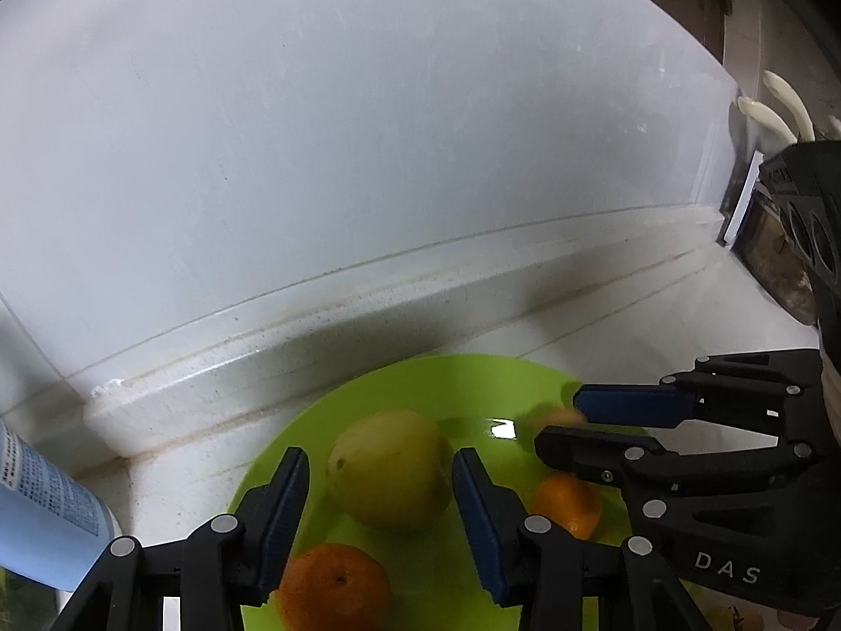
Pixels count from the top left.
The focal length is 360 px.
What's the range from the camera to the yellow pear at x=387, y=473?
Around 0.111 meters
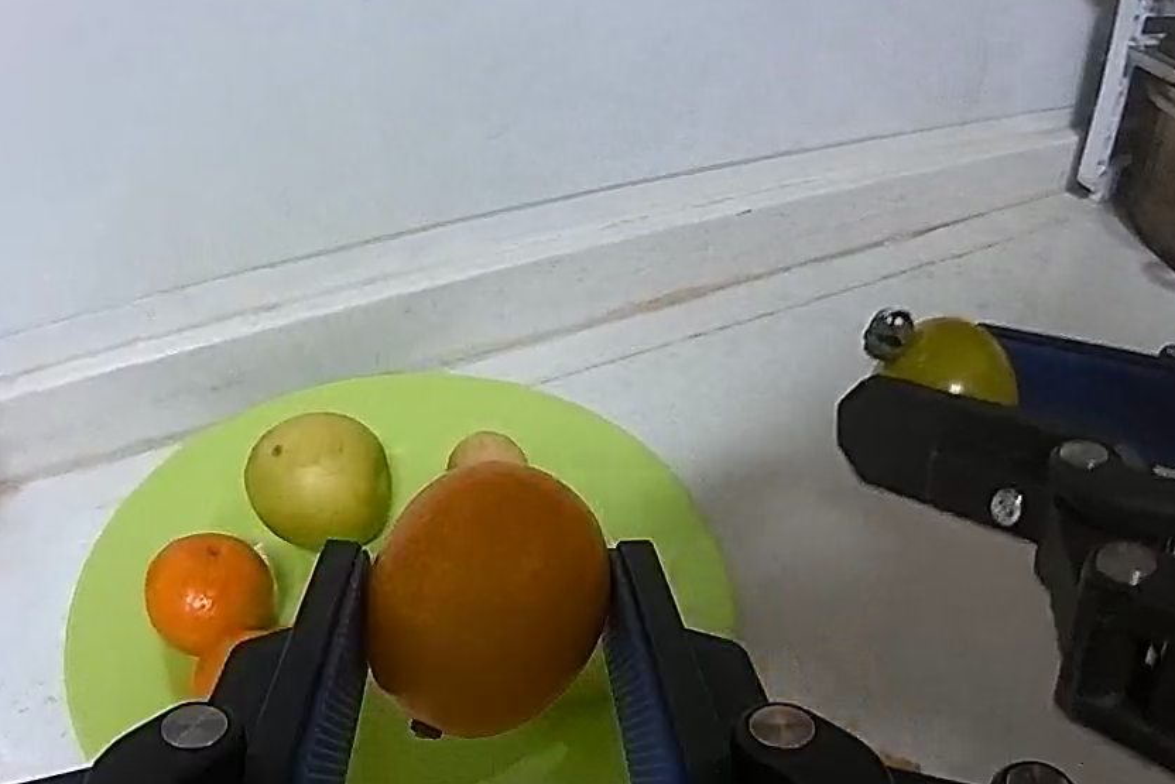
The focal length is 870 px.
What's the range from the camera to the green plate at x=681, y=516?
Around 0.296 meters
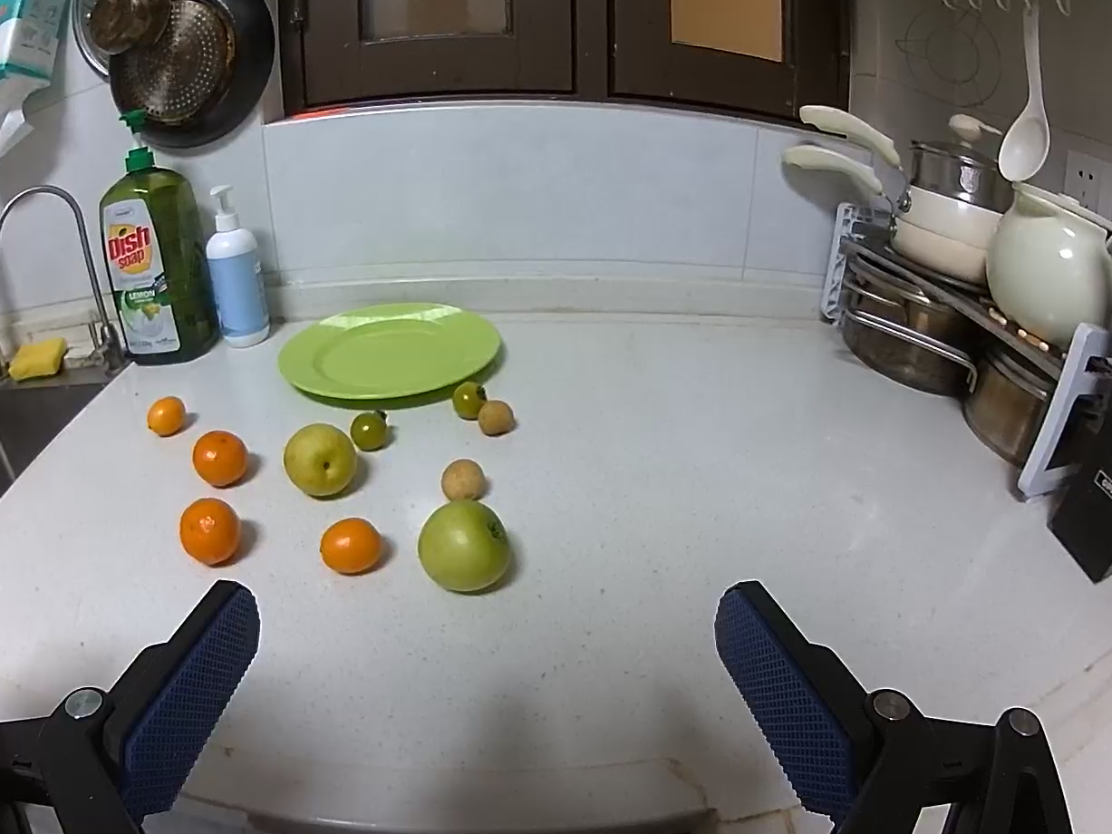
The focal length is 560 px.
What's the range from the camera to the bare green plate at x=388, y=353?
Around 0.567 meters
